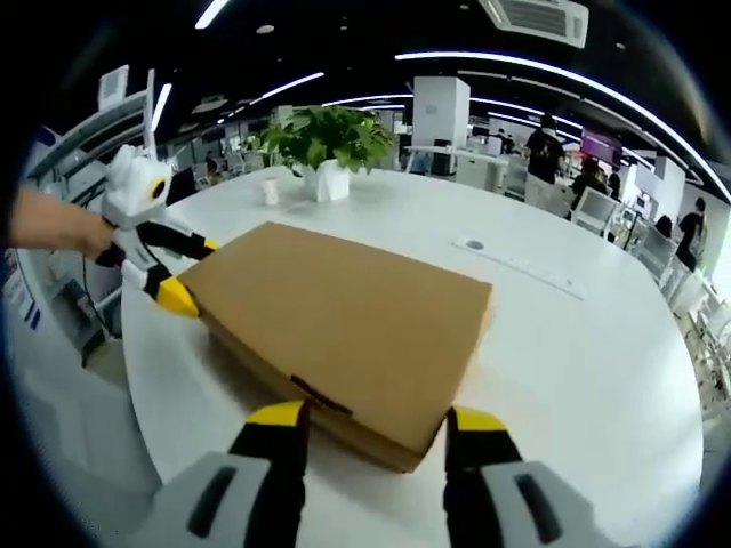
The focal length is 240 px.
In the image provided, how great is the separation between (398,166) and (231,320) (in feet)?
17.551

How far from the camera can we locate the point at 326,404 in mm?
105

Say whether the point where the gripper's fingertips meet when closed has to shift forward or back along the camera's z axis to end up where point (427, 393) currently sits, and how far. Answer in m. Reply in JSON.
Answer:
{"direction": "back", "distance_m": 0.021}

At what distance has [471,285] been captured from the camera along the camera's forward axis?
173 millimetres

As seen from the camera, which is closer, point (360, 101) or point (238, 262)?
point (238, 262)

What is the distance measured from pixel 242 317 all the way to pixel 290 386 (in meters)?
0.073

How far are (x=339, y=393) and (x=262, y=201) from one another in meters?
0.801

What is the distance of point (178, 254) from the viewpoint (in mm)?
224

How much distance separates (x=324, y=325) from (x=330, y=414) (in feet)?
0.183

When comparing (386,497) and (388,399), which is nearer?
(388,399)

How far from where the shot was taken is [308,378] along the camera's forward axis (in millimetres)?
116

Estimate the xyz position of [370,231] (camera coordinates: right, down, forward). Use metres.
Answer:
(-0.008, -0.131, 0.490)

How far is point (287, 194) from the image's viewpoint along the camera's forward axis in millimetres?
764

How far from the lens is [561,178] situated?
2089 mm

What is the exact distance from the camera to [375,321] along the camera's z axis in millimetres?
146

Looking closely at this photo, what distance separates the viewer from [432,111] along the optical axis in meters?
4.156

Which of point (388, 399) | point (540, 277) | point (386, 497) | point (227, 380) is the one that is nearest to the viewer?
point (388, 399)

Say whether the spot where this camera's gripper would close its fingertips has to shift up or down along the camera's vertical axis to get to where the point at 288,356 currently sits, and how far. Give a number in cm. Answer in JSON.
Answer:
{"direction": "up", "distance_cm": 1.9}

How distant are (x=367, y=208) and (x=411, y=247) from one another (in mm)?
240

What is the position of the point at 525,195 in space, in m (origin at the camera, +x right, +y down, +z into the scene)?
(1.745, -1.133, 2.209)

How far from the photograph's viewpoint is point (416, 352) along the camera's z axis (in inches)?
5.01

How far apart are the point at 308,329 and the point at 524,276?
1.256 ft

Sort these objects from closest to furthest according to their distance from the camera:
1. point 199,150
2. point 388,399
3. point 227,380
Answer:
point 388,399, point 227,380, point 199,150

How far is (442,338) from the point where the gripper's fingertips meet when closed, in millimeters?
41

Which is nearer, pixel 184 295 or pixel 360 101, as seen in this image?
pixel 184 295

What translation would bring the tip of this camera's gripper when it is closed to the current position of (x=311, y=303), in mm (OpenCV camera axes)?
(-56, -49, 38)

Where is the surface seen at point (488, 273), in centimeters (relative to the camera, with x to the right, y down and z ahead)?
(19.0, -3.4, 37.1)
